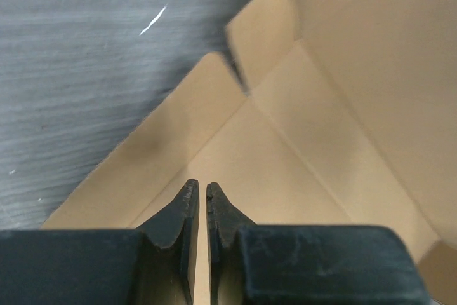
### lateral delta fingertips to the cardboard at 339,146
right 0.118 meters

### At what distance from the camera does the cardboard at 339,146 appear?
0.235 meters

